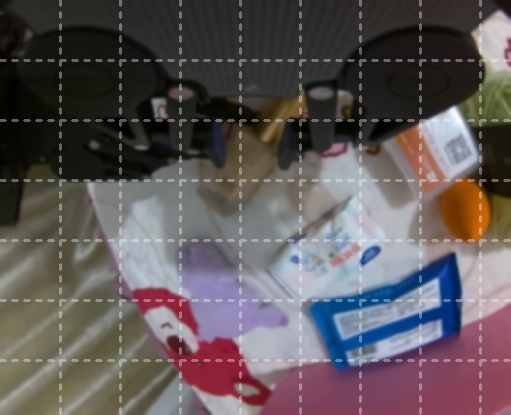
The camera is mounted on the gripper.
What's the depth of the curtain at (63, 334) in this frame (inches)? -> 15.4 inches.
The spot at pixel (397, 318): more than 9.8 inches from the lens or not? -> No.
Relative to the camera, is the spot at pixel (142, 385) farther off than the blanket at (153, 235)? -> Yes.
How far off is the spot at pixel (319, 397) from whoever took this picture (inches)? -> 6.3 inches.
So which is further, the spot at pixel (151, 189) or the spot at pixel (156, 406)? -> The spot at pixel (156, 406).
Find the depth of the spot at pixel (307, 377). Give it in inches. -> 7.7 inches.
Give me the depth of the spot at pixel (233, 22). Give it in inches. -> 1.5 inches.
